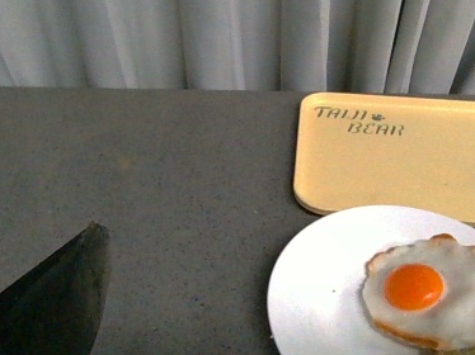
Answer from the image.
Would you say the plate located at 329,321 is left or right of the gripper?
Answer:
Right
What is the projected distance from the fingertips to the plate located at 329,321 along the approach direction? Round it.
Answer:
0.18 m
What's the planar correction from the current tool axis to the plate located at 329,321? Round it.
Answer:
0.04 m to the right, then 0.23 m down
